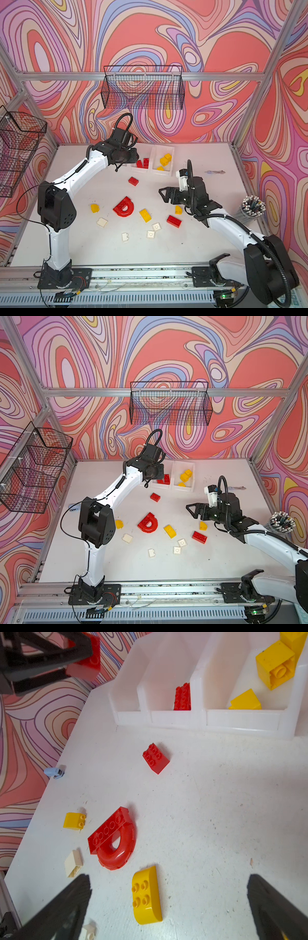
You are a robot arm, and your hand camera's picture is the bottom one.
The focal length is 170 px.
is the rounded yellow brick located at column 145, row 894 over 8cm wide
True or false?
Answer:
false
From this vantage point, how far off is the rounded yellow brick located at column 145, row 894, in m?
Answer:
The rounded yellow brick located at column 145, row 894 sits 0.231m from the camera.
